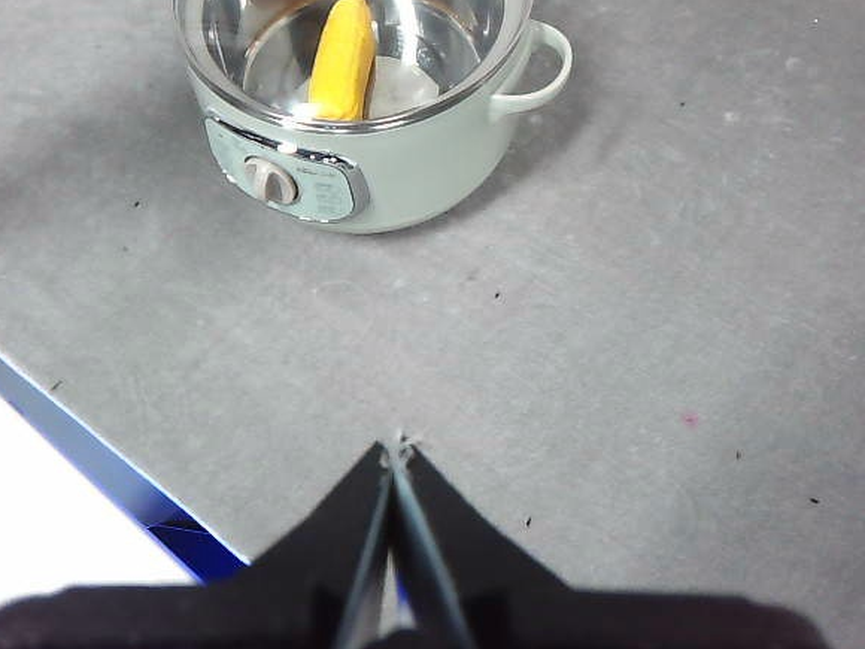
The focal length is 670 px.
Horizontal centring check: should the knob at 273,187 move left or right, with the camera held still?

Right

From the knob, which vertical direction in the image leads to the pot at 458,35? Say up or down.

Up

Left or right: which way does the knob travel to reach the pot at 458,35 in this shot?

Right

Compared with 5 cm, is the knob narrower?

Yep

